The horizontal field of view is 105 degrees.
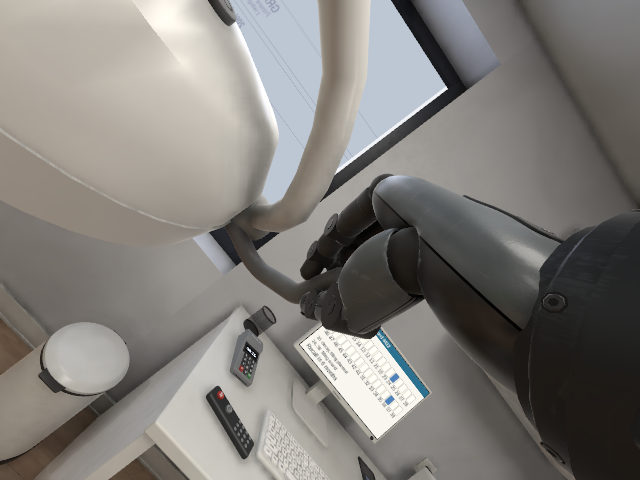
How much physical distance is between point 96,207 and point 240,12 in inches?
60.14

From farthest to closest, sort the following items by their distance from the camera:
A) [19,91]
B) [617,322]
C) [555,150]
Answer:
[555,150] > [19,91] > [617,322]

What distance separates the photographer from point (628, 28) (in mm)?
844

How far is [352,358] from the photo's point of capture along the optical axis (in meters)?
0.913

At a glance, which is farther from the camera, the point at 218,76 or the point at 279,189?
the point at 279,189

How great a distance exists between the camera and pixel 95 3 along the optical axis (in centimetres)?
9.0

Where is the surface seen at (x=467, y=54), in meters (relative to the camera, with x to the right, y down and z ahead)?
(0.685, -0.862, 1.152)

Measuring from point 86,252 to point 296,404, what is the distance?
100.8 centimetres

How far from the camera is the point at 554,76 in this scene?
3.542 feet

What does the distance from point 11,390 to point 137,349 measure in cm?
35.6

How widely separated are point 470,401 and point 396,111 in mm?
1460

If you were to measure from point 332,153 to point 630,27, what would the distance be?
1.427 metres

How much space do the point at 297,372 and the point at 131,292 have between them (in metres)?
0.771

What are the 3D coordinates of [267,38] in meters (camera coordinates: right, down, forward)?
(-0.256, -0.981, 1.207)

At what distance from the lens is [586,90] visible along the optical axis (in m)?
1.040

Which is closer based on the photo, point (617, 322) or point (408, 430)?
point (617, 322)

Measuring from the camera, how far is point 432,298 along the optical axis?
70 mm

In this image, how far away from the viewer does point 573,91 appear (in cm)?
107.9

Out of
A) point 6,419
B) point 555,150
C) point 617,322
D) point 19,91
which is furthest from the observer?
point 555,150

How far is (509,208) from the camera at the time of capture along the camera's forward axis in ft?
3.638

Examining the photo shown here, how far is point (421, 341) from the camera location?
44.29 inches

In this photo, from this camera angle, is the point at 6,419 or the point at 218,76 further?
the point at 6,419

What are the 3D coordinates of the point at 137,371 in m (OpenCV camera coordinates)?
(-0.766, 0.552, 1.041)
